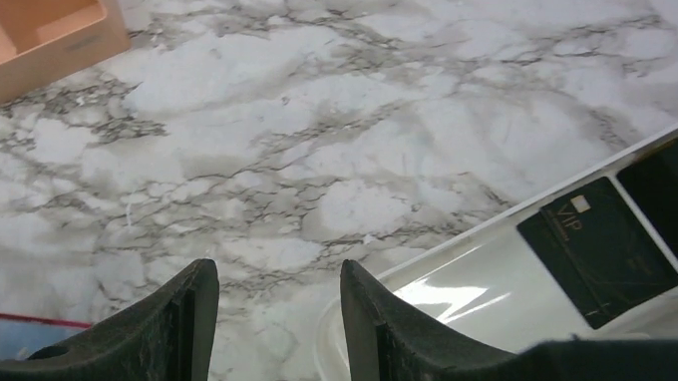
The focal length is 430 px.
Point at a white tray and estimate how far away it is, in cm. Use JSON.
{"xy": [508, 308], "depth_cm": 30.2}
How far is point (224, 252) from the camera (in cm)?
33.6
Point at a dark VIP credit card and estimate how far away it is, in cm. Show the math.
Pixel: (587, 238)
Opposite edges: (558, 198), (636, 305)
Apparent span = sqrt((636 - 558)**2 + (305 - 198)**2) = 132 px
Physical span ~ 8.7 cm
Distance = focal length * physical span / apparent span = 430 * 8.7 / 132 = 28.3 cm
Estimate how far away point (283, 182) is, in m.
0.343
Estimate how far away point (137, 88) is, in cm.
37.9
